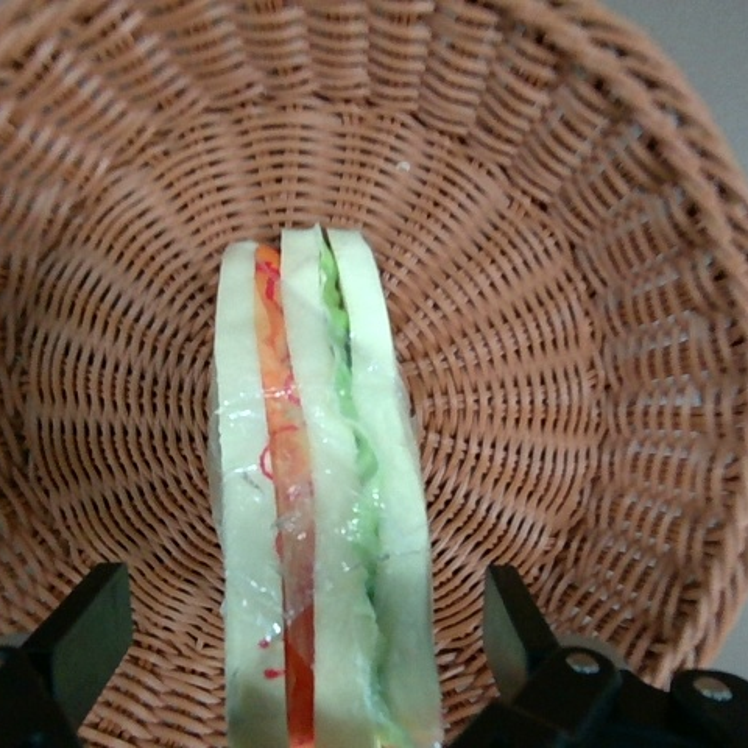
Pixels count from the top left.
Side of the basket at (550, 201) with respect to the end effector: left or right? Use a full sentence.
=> With the gripper as reference, the basket at (550, 201) sits to the right.
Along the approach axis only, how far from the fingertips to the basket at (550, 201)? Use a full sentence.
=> Projected onto the approach axis, the distance from the fingertips to the basket at (550, 201) comes to 6.0 centimetres.
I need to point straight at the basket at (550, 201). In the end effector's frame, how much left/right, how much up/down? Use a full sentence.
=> It's 7.9 centimetres right and 10.5 centimetres up in the gripper's frame.
